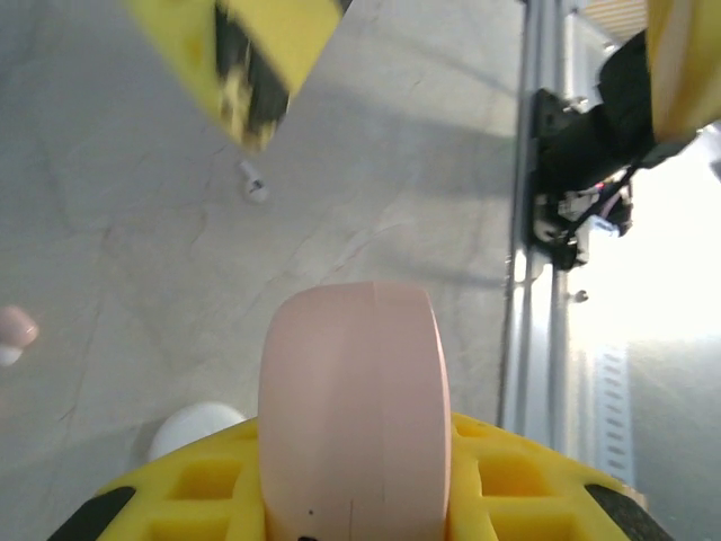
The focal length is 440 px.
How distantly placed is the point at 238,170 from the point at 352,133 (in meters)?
0.102

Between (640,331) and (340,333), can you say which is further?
(640,331)

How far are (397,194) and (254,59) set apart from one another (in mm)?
270

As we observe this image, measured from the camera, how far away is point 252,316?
0.265 m

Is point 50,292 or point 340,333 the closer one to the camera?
point 340,333

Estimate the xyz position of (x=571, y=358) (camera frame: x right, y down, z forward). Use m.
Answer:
(0.179, 0.072, 0.362)

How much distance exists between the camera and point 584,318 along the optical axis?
387mm

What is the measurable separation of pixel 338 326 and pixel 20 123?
0.909 ft

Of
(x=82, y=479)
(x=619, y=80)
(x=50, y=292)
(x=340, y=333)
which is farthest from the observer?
(x=619, y=80)

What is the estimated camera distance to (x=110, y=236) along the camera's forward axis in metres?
0.247

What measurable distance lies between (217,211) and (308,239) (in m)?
0.061

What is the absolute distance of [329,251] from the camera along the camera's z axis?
0.994ft

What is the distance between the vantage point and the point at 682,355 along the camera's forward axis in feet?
1.416

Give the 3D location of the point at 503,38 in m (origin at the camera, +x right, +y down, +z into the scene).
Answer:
(0.168, -0.263, 0.495)

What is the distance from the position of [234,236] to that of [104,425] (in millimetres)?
126

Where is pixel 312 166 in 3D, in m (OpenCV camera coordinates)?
(-0.030, -0.077, 0.322)

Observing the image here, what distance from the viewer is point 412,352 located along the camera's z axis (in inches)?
2.42

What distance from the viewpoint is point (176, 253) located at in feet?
0.850

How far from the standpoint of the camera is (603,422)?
0.356m

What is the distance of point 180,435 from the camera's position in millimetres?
212

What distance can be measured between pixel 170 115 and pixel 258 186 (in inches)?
3.00

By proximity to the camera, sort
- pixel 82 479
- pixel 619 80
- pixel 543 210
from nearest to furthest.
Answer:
pixel 82 479
pixel 619 80
pixel 543 210

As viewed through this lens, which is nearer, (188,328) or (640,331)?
(188,328)
